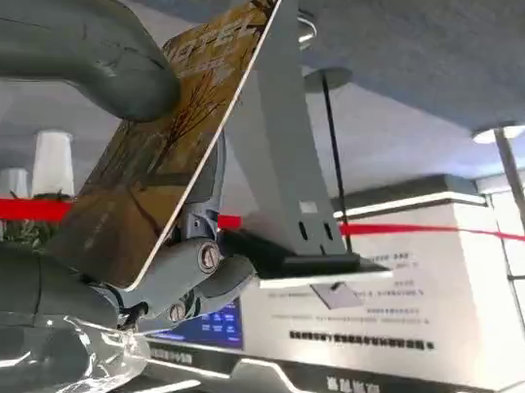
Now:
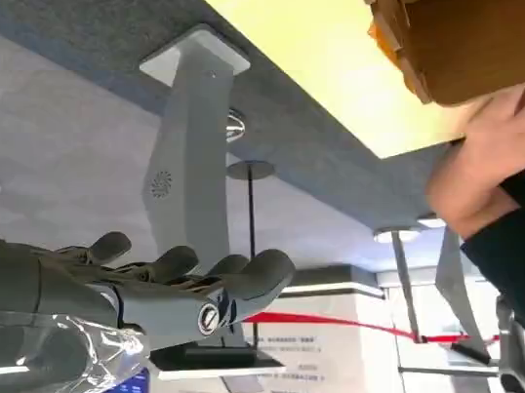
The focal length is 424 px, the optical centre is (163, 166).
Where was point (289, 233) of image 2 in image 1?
[375, 146]
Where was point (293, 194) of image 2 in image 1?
[375, 101]
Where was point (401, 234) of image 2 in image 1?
[506, 131]
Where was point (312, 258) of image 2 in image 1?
[402, 171]
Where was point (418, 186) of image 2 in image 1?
out of view
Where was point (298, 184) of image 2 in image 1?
[380, 89]
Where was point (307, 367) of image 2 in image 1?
[404, 283]
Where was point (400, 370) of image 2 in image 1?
[510, 278]
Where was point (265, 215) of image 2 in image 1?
[345, 129]
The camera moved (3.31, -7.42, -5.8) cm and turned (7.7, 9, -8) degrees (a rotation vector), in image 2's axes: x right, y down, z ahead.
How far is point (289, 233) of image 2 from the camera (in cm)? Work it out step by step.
In image 1: (375, 146)
Lens distortion: small
With the camera's turn undone = (375, 146) rotated by (-7.7, -9, 8) degrees = (295, 226)
Shift in y = 226 - 233 = -7 px, too small to triangulate
Depth by eye ≈ 380.0 cm
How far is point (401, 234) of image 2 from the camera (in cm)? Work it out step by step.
In image 1: (506, 131)
Lens distortion: too large to triangulate
Depth by eye ≈ 363.1 cm
